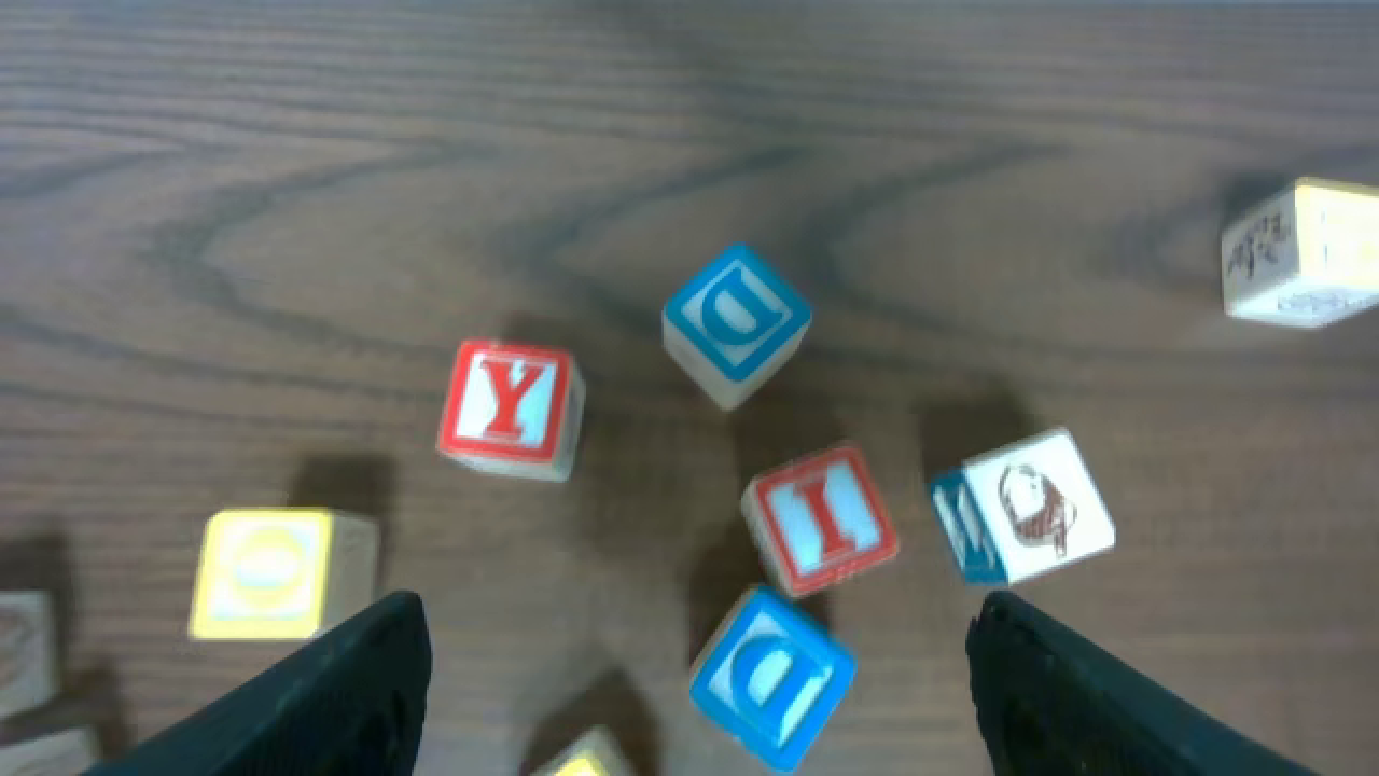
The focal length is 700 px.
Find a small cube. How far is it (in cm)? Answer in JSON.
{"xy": [1026, 524], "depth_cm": 17.2}
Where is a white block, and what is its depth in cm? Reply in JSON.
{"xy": [26, 606], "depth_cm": 18.6}
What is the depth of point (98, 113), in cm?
23.0
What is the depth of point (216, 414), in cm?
20.5
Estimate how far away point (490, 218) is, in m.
0.22
